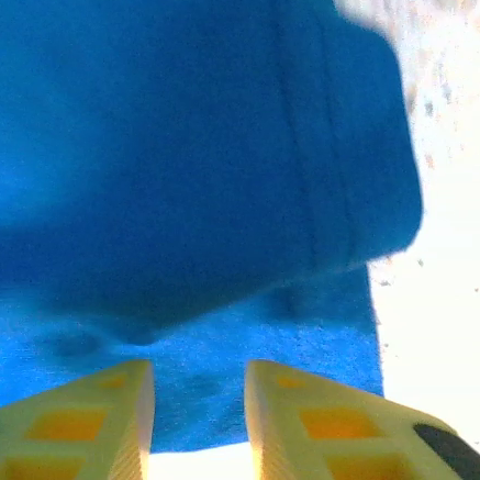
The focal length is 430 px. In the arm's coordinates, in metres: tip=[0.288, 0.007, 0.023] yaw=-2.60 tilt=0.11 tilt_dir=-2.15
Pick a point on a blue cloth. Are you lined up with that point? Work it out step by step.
Blue cloth: at (114, 158)
Spot straight below the gripper: (192, 335)
Gap right in the picture ≈ -0.016 m
Gap up in the picture ≈ 0.046 m
Picture right, in the arm's axes = (cos(yaw), sin(yaw)) = (cos(-2.60), sin(-2.60)) = (-0.857, -0.516)
Picture up, in the arm's axes = (-sin(yaw), cos(yaw)) = (0.516, -0.857)
Move = gap right * picture right + gap up * picture up = -0.016 * (-0.857, -0.516) + 0.046 * (0.516, -0.857) = (0.037, -0.031) m
Target = tip + move = (0.288, 0.007) + (0.037, -0.031) = (0.325, -0.024) m
Length of the move = sqrt(0.037^2 + (-0.031)^2) = 0.048 m
Lined up (within 0.02 m)? 0.048 >= 0.02, so no
